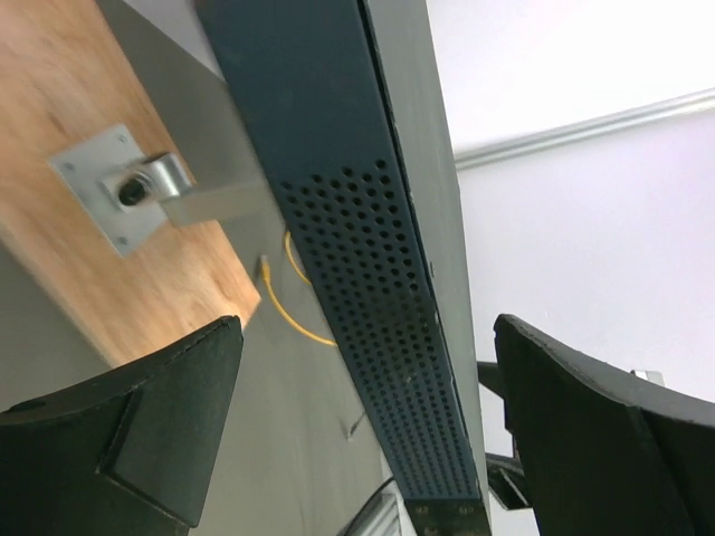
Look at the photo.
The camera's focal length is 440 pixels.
Query: Can you tell if the surface at [94, 300] is more than 18 inches away from the camera?
Result: no
Query: What's the depth of the surface at [188, 467] in this frame?
Result: 4.2 inches
Query: How far away does the surface at [76, 50] sit from the point where this was shot?
Result: 15.6 inches
